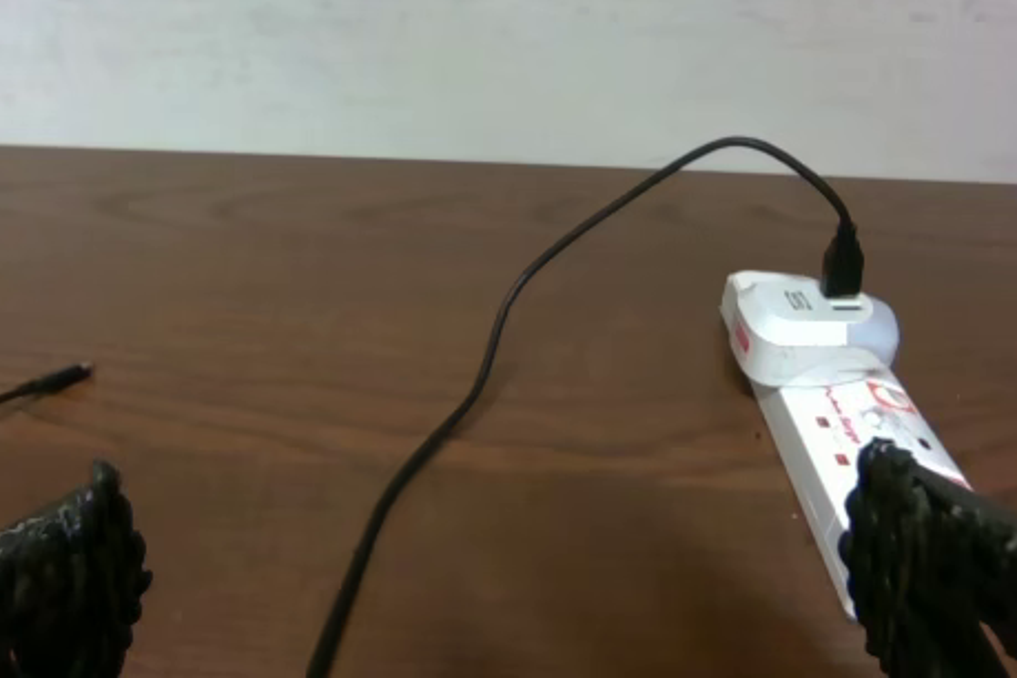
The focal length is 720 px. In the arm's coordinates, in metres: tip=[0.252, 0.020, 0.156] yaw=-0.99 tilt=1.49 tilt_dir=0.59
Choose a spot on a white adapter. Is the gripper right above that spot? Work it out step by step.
White adapter: at (809, 342)
Going straight down, the gripper lands: below the picture
Gap right in the picture ≈ 0.149 m
Gap up in the picture ≈ 0.203 m
Picture right, in the arm's axes = (cos(yaw), sin(yaw)) = (cos(-0.99), sin(-0.99)) = (0.549, -0.836)
Picture up, in the arm's axes = (-sin(yaw), cos(yaw)) = (0.836, 0.549)
Move = gap right × picture right + gap up × picture up = 0.149 × (0.549, -0.836) + 0.203 × (0.836, 0.549) = (0.252, -0.013) m
New position = tip + move = (0.252, 0.020) + (0.252, -0.013) = (0.504, 0.007) m
Length of the move = √(0.252² + (-0.013)²) = 0.252 m
Lined up (within 0.02 m)? 0.252 ≥ 0.02, so no
